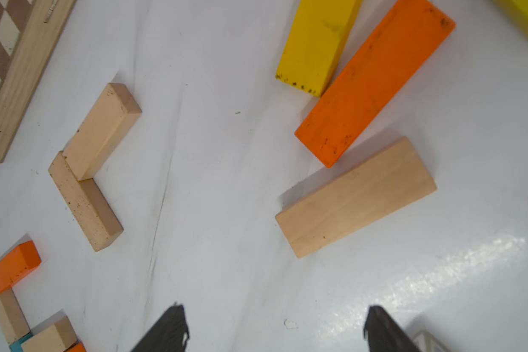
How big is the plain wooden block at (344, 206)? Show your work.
Actual size ≈ 8.8 cm
Opposite edges: (287, 240), (421, 162)
Size in pixels = √((421 − 287)² + (240 − 162)²) = 155 px
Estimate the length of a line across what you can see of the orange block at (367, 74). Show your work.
Actual size ≈ 2.8 cm
Opposite edges: (350, 59), (392, 96)
Size in pixels = √((392 − 350)² + (96 − 59)²) = 56 px
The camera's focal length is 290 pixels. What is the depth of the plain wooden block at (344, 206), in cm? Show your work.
Depth = focal length × actual size / size in pixels = 290 × 8.8 / 155 = 16.5 cm
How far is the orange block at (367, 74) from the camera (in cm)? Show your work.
Depth = focal length × actual size / size in pixels = 290 × 2.8 / 56 = 14.5 cm
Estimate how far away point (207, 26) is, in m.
0.198
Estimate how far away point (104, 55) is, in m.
0.240
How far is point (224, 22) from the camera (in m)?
0.193
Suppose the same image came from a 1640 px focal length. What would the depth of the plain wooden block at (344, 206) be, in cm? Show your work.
Depth = focal length × actual size / size in pixels = 1640 × 8.8 / 155 = 93.1 cm
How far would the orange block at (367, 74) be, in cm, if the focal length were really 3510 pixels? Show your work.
Depth = focal length × actual size / size in pixels = 3510 × 2.8 / 56 = 175.5 cm
